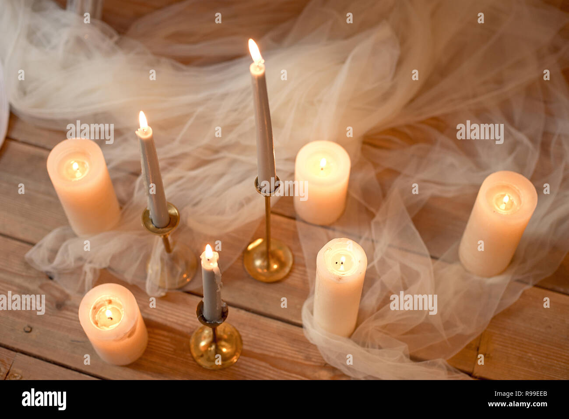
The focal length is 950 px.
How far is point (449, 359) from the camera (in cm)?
119.1
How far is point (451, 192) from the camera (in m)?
1.314
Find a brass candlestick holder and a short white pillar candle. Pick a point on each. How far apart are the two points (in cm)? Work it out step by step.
Brass candlestick holder: pixel (268, 248), depth ≈ 122.9 cm
Short white pillar candle: pixel (497, 223), depth ≈ 117.0 cm
Offset in the image plane ≈ 28.5 cm
Depth offset = 122.9 - 117.0 = 5.9 cm
Total distance = √(offset in the image plane² + depth offset²) = √(28.5² + 5.9²) = 29.1 cm
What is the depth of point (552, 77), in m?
1.371
